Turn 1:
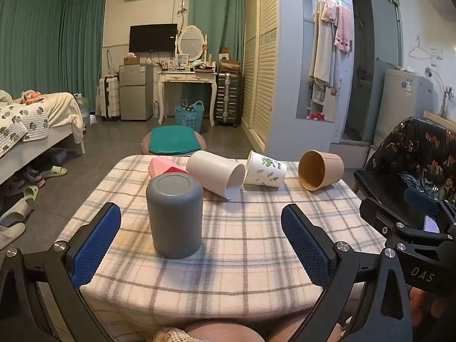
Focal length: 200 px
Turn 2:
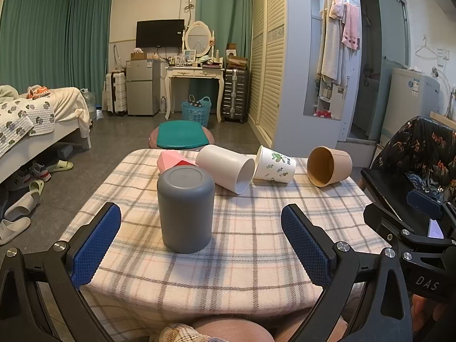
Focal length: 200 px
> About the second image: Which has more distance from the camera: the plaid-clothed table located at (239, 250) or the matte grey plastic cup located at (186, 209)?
plaid-clothed table
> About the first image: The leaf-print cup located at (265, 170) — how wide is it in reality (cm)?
5.9
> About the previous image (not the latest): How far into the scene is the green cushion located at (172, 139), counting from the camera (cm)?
77.4
